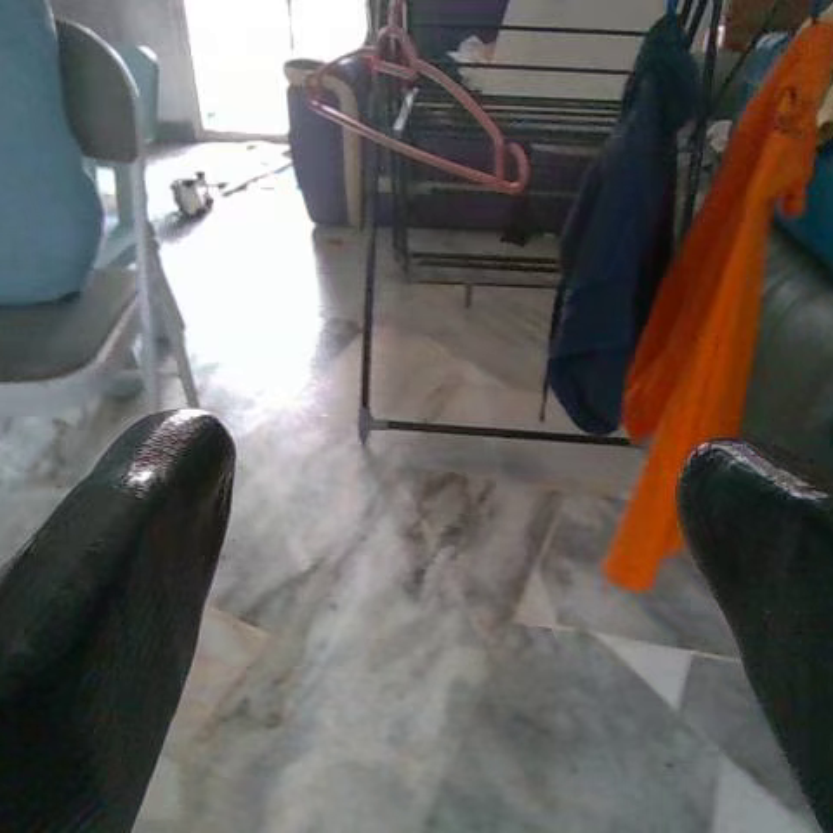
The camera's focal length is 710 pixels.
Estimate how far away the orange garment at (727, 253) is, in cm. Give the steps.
Physical span ≈ 55.6 cm
Edge pixels: (630, 588), (786, 50)
Span in pixels = √((786 - 630)² + (588 - 50)²) = 560 px
Distance from the camera = focal length · physical span / span in pixels = 710 · 55.6 / 560 = 70.5 cm
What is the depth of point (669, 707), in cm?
91.5
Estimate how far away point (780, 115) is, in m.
0.642
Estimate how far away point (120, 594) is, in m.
0.066
